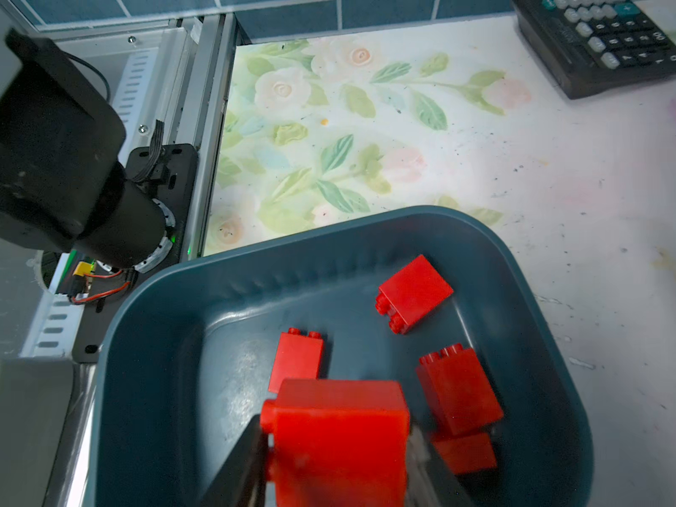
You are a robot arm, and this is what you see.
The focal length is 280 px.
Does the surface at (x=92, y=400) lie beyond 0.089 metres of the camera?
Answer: yep
